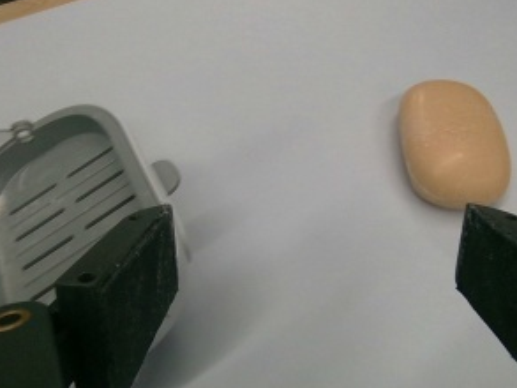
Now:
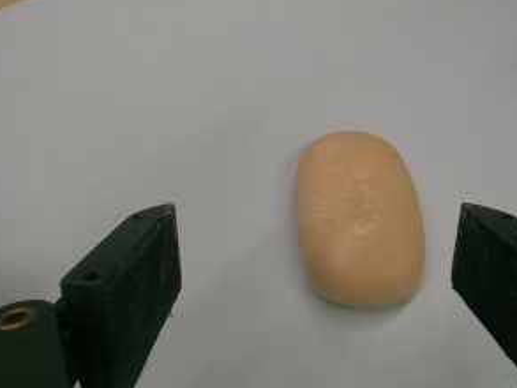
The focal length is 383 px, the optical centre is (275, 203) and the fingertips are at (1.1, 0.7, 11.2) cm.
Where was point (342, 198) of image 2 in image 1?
[443, 122]
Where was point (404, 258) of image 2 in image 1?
[496, 166]
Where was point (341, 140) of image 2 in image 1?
[436, 84]
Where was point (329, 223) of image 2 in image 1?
[433, 137]
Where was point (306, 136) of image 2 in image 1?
[405, 84]
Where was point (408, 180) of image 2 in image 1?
[494, 114]
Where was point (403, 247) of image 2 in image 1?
[494, 158]
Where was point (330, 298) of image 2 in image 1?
[432, 197]
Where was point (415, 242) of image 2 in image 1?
[504, 156]
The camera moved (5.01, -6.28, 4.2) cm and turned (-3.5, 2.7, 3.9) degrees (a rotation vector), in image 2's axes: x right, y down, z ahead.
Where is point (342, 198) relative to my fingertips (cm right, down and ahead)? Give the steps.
Same point in image 1: (443, 122)
Lens distortion: small
Corrected for the turn = (443, 122) rotated by (3.5, -2.7, -3.9) degrees = (418, 88)
Shift in y = 88 − 198 = -110 px
Pixels from centre = 88 − 203 = -115 px
Depth = (focal length × move down − pixels from centre × move ahead) ÷ shift = (383 × (-6.28) − (-115) × 4.2) ÷ (-110) = (-2405.24 − (-483)) ÷ (-110) = -1922.24 ÷ (-110) = 17.5 cm
Right of the camera = (x − centre x) × depth ÷ focal length = (342 − 275) × 17.5 ÷ 383 = 3.1 cm
Down from the camera = (y − centre y) × depth ÷ focal length = (198 − 203) × 17.5 ÷ 383 = -0.2 cm
Offset = (right, down, depth) − fingertips = (3.1, -0.2, 17.5) − (1.1, 0.7, 11.2) = (2.0, -0.9, 6.3) cm
Would closing now pinch that exact spot? no
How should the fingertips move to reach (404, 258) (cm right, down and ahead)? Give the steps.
Same point in image 1: (496, 166)
Lens distortion: small
Corrected for the turn = (496, 166) rotated by (3.5, -2.7, -3.9) degrees = (471, 129)
Shift in y = 129 − 258 = -129 px
Pixels from centre = 129 − 203 = -74 px
Depth = (focal length × move down − pixels from centre × move ahead) ÷ shift = (383 × (-6.28) − (-74) × 4.2) ÷ (-129) = (-2405.24 − (-310.8)) ÷ (-129) = -2094.44 ÷ (-129) = 16.2 cm
Right of the camera = (x − centre x) × depth ÷ focal length = (404 − 275) × 16.2 ÷ 383 = 5.5 cm
Down from the camera = (y − centre y) × depth ÷ focal length = (258 − 203) × 16.2 ÷ 383 = 2.3 cm
Offset = (right, down, depth) − fingertips = (5.5, 2.3, 16.2) − (1.1, 0.7, 11.2) = (4.4, 1.6, 5.0) cm
Would closing now pinch that exact spot? no
